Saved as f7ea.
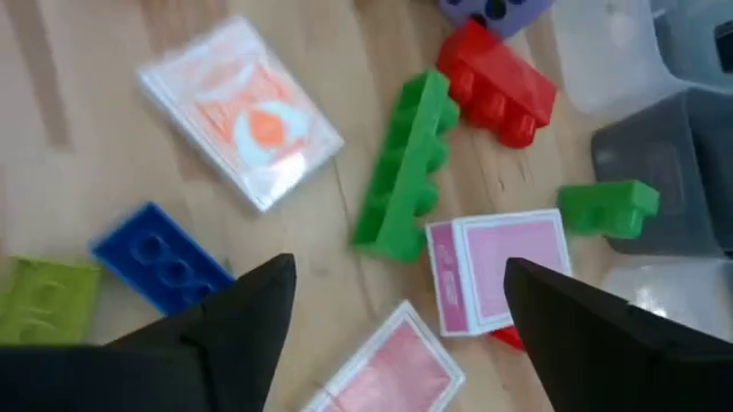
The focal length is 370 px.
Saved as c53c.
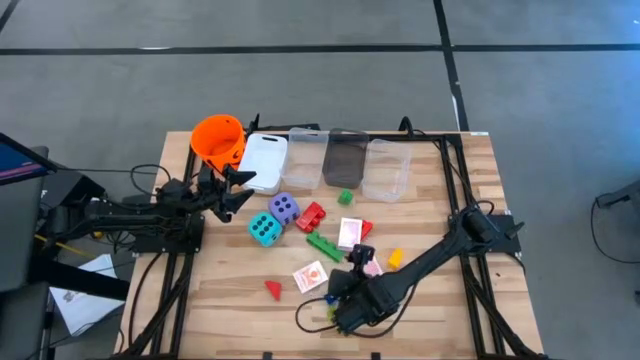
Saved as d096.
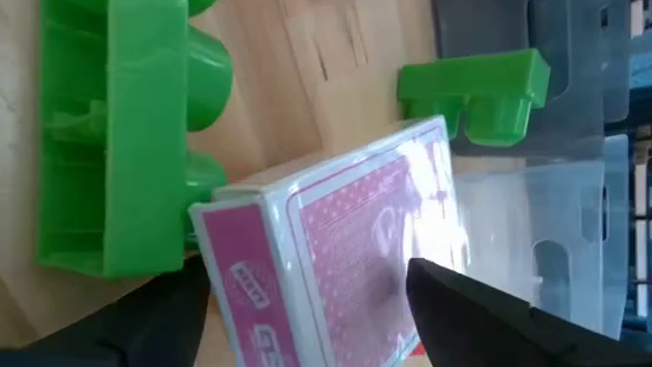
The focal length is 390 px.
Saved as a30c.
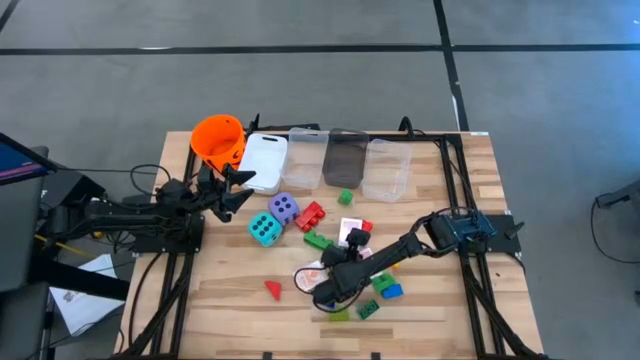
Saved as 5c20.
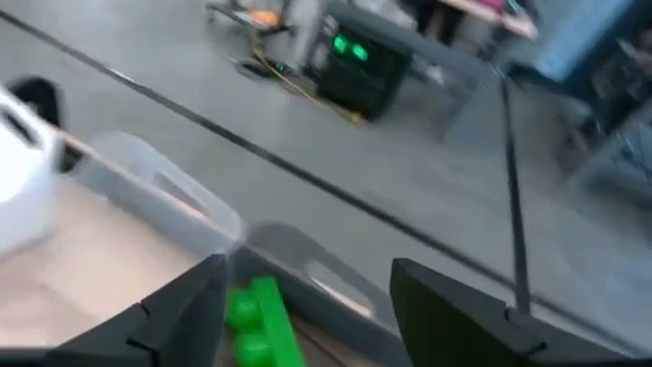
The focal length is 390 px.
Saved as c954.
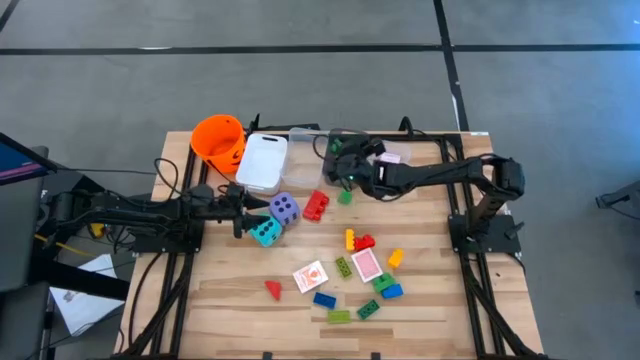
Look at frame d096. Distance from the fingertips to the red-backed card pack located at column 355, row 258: 2 centimetres.
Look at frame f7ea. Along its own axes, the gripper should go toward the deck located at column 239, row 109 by 8 centimetres to the left and 3 centimetres up.
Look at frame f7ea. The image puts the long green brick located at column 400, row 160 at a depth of 23 centimetres.
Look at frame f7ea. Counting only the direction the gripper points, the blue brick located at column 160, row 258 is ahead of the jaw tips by 6 centimetres.
